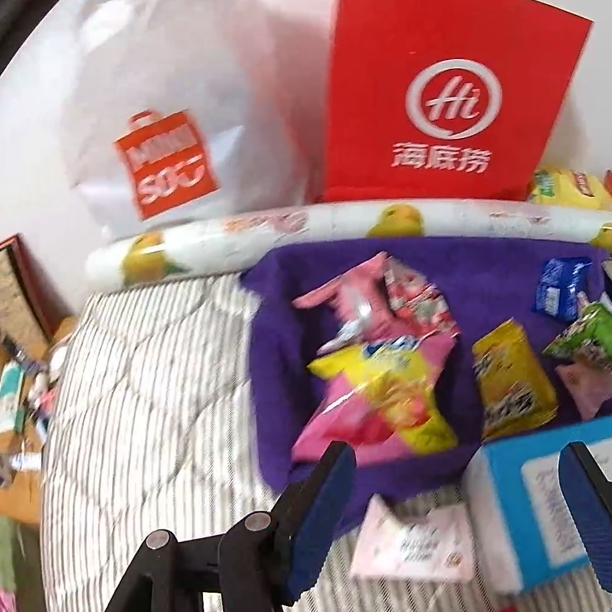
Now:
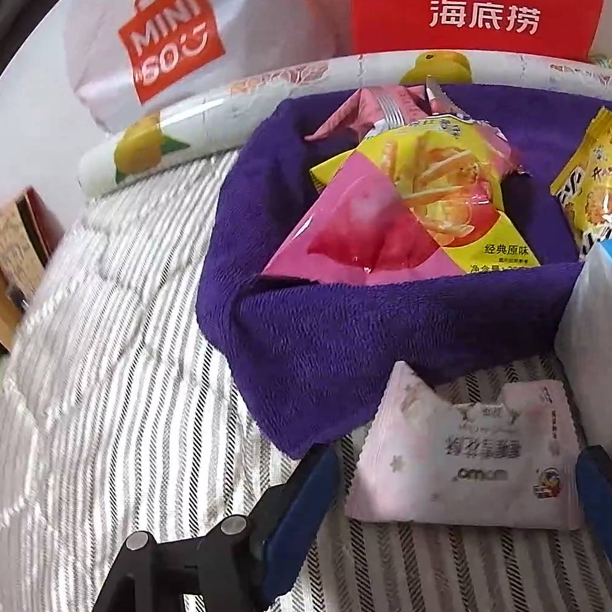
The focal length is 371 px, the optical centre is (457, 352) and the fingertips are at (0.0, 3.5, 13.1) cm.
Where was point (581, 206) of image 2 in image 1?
[486, 387]
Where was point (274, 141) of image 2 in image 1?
[277, 326]
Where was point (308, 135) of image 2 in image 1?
[296, 298]
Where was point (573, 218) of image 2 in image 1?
[481, 391]
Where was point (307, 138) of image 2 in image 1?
[296, 305]
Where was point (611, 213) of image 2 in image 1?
[505, 396]
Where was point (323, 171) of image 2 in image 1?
[320, 368]
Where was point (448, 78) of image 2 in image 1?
[403, 234]
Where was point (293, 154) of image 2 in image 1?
[292, 333]
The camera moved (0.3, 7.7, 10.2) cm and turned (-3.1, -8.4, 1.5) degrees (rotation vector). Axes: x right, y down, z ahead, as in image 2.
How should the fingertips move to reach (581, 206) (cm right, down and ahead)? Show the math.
Same point in image 1: (486, 387)
Lens distortion: too large to triangulate
Depth ≈ 15.7 cm
Right of the camera ≈ 5.8 cm
Down from the camera ≈ -6.8 cm
From the fingertips = (right, down, depth) - fingertips = (5.8, -6.8, 15.7) - (0.0, 3.5, 13.1) = (5.8, -10.3, 2.6) cm
Between the fingers? no
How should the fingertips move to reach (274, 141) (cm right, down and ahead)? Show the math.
Same point in image 1: (277, 326)
Lens distortion: too large to triangulate
Depth ≈ 15.7 cm
Right of the camera ≈ -9.8 cm
Down from the camera ≈ -11.3 cm
From the fingertips = (right, down, depth) - fingertips = (-9.8, -11.3, 15.7) - (0.0, 3.5, 13.1) = (-9.8, -14.8, 2.6) cm
Between the fingers? no
